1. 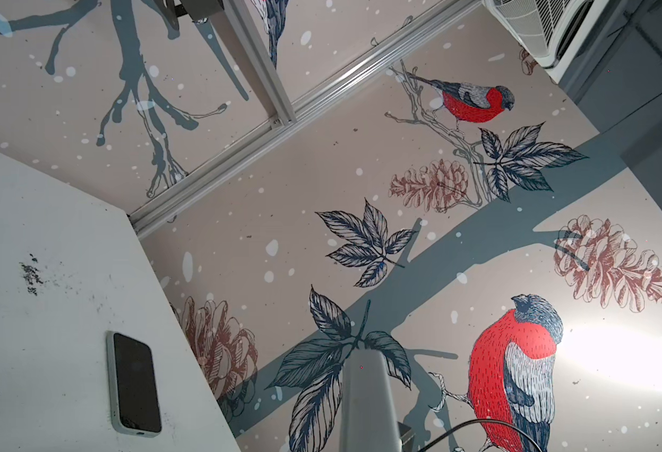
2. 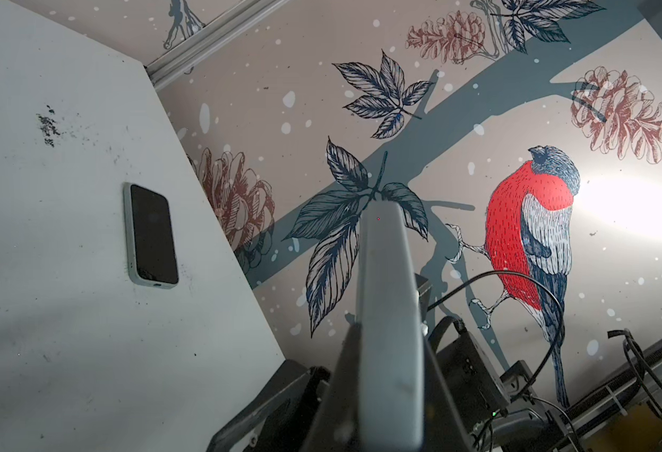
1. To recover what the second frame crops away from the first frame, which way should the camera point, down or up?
Up
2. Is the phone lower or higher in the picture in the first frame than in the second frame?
Lower
